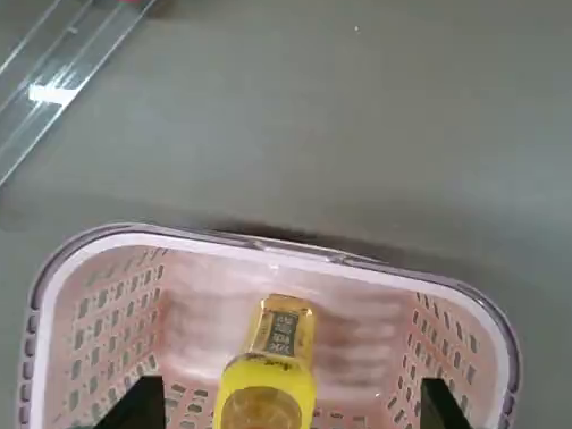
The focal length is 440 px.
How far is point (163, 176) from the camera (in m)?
0.416
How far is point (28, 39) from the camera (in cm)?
38.9
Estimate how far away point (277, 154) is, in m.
0.416
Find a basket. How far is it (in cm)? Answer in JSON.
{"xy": [136, 300], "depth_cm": 36.8}
